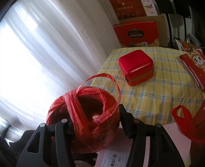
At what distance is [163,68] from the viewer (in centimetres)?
12.4

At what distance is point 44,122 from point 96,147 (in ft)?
0.963

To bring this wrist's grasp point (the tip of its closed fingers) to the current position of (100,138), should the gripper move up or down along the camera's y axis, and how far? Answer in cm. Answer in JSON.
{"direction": "down", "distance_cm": 1.9}

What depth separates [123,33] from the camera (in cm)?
31.1

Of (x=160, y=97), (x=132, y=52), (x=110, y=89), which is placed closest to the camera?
(x=160, y=97)

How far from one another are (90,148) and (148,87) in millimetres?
129

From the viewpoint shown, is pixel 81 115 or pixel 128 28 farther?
pixel 128 28

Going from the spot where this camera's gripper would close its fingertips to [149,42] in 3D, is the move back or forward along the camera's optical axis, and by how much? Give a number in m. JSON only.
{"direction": "forward", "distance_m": 0.159}

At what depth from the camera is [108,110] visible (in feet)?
0.248

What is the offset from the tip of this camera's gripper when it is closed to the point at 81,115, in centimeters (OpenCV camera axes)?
(-2.0, -0.6, -5.7)

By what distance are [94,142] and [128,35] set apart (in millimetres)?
410

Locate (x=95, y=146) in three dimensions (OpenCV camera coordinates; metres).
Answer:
(-0.006, 0.067, 0.066)

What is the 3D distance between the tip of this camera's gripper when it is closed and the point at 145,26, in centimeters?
36.3

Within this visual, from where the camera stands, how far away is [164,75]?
4.59 inches

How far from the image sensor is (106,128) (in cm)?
7.1

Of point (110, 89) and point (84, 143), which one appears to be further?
point (110, 89)

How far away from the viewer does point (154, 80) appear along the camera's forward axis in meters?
0.123

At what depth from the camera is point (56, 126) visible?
62mm

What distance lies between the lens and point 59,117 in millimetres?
90

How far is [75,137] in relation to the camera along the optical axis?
0.063 m

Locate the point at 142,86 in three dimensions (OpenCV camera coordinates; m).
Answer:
(0.076, 0.002, 0.131)

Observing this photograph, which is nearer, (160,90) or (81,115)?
(81,115)

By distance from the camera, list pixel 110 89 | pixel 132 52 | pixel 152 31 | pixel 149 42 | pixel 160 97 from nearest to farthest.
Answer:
1. pixel 160 97
2. pixel 132 52
3. pixel 110 89
4. pixel 152 31
5. pixel 149 42

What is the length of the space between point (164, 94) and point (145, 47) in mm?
147

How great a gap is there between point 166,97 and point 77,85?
0.297 metres

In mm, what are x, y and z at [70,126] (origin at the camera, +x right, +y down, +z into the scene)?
(-32, 43, 71)

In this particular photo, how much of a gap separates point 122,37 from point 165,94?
0.343 m
